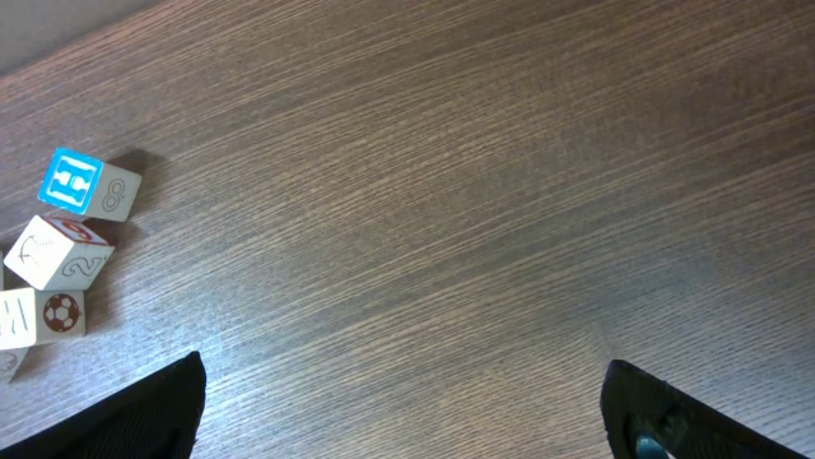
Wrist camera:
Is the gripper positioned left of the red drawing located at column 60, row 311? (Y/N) N.
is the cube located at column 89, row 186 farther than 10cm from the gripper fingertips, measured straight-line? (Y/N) Y.
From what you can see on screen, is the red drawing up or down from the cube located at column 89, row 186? Down.
